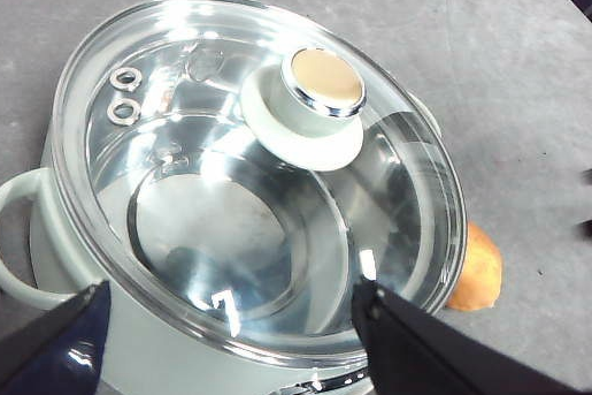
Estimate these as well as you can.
* **the lid at (x=243, y=245) distance along gripper axis:** 9.4 in
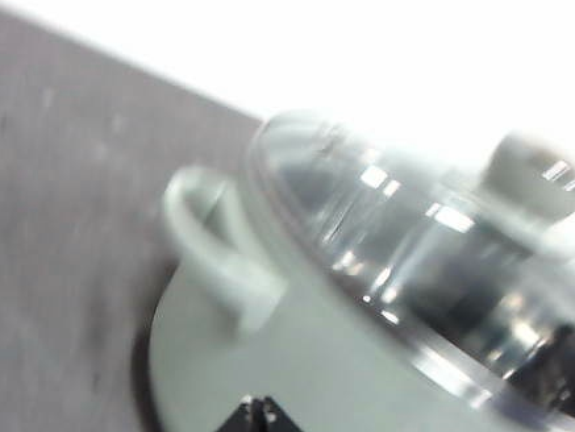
* **the pot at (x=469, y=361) distance along gripper axis:** 2.5 in
